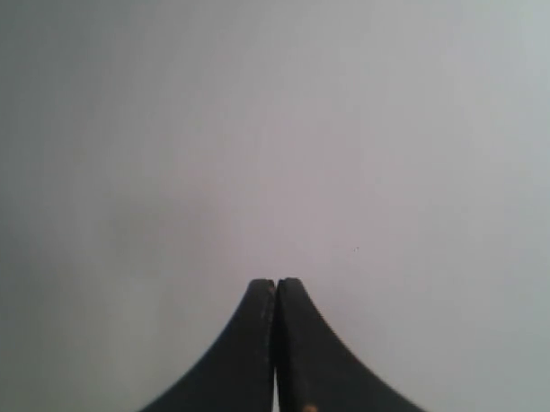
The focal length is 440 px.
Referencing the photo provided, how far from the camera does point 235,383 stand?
71mm

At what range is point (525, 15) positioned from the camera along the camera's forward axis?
0.371 meters

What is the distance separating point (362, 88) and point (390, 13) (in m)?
0.068

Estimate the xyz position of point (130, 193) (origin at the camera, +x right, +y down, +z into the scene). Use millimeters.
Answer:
(-125, -11, 383)

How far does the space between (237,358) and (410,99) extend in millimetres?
345

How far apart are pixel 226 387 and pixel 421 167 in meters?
0.342

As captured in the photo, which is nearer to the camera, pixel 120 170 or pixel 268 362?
pixel 268 362

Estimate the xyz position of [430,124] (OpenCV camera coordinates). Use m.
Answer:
(0.133, -0.070, 0.379)

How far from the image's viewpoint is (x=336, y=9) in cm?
38.0

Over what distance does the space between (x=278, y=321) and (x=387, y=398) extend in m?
0.034

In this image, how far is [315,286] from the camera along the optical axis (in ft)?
1.247

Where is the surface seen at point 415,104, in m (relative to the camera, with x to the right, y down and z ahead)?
(0.120, -0.087, 0.379)

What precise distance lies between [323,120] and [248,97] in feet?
0.225

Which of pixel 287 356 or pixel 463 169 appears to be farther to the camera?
pixel 463 169

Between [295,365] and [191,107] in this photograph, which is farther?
[191,107]

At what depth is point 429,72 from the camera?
378 millimetres

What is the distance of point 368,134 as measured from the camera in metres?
0.380

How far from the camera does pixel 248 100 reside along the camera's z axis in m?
0.381

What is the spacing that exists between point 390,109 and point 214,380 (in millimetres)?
344

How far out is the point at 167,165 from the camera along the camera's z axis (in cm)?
38.2

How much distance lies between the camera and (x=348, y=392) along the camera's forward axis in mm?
69
